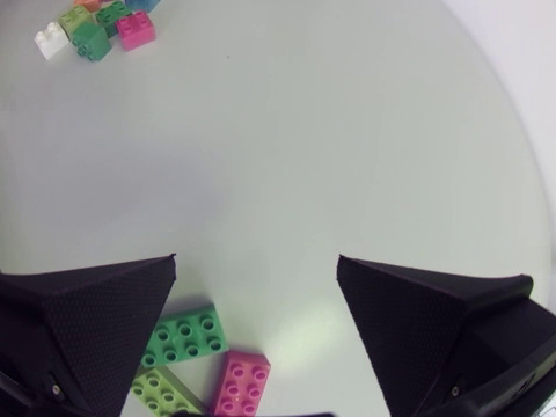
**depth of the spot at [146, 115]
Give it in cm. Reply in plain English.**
Maybe 18 centimetres.

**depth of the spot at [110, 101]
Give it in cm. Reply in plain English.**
Maybe 18 centimetres.

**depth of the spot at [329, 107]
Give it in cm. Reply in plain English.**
Maybe 23 centimetres.

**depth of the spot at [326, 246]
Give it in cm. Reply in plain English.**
Maybe 21 centimetres.

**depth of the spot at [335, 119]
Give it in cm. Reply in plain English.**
Maybe 23 centimetres.

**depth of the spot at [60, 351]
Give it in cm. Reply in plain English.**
Maybe 4 centimetres.

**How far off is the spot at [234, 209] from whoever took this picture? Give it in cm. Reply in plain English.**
It's about 19 centimetres away.

